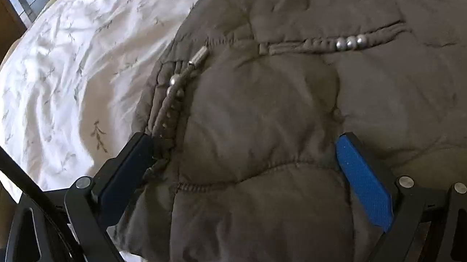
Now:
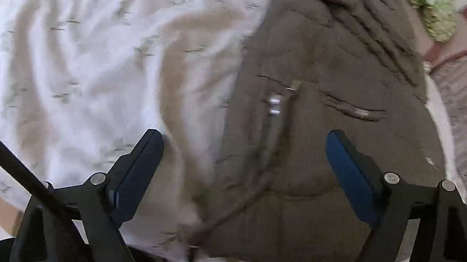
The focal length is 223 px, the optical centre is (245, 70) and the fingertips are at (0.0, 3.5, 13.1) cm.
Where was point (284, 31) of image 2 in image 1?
[200, 8]
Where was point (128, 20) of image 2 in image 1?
[83, 72]
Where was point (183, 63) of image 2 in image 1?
[110, 83]
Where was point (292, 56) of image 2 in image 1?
[205, 27]
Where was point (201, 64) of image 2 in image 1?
[125, 78]
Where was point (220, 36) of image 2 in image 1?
[154, 46]
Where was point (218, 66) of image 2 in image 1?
[143, 72]
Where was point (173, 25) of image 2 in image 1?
[101, 60]
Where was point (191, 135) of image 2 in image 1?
[116, 138]
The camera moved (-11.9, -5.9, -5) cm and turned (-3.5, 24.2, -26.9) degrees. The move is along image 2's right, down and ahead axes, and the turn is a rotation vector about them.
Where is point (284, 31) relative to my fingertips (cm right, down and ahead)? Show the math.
Same point in image 1: (200, 8)
Lens distortion: small
Without the rotation = (200, 8) rotated by (3.5, -24.2, 26.9) degrees = (134, -59)
Parallax in x = 134 - 284 = -150 px
Pixels from centre = 134 - 245 = -111 px
Depth = (focal length * move right - pixels from centre * move ahead) / parallax = (223 * (-11.9) - (-111) * (-5)) / (-150) = (-2653.7 - 555) / (-150) = -3208.7 / (-150) = 21.4 cm
Right of the camera = (x - centre x) * depth / focal length = (284 - 245) * 21.4 / 223 = 3.7 cm
Down from the camera = (y - centre y) * depth / focal length = (31 - 70) * 21.4 / 223 = -3.7 cm
Offset = (right, down, depth) - fingertips = (3.7, -3.7, 21.4) - (0.0, 3.5, 13.1) = (3.7, -7.2, 8.3) cm
Between the fingers? no
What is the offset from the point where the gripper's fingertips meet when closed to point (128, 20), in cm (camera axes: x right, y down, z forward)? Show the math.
Same point in image 1: (83, 72)
Lens distortion: too large to triangulate
Depth by eye ~ 15.2 cm
Right of the camera ~ -9.0 cm
Down from the camera ~ -3.9 cm
Offset = (right, down, depth) - fingertips = (-9.0, -3.9, 15.2) - (0.0, 3.5, 13.1) = (-9.0, -7.4, 2.1) cm
Between the fingers? no
